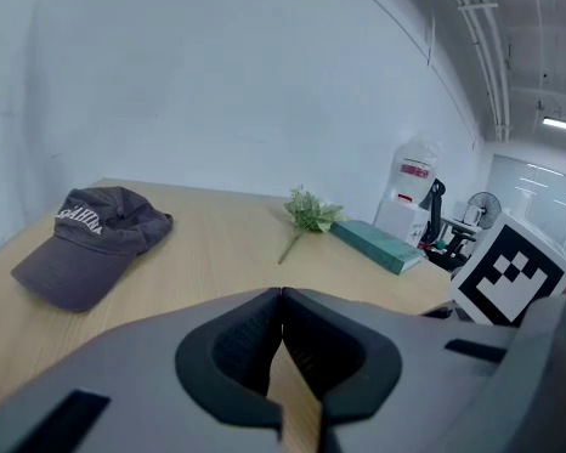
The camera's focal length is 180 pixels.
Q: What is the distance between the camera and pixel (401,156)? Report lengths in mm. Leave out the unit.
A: 1209
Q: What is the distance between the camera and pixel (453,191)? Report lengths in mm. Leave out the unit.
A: 2214
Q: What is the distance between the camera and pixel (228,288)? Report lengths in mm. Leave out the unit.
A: 273
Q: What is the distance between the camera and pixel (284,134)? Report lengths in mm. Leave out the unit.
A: 807
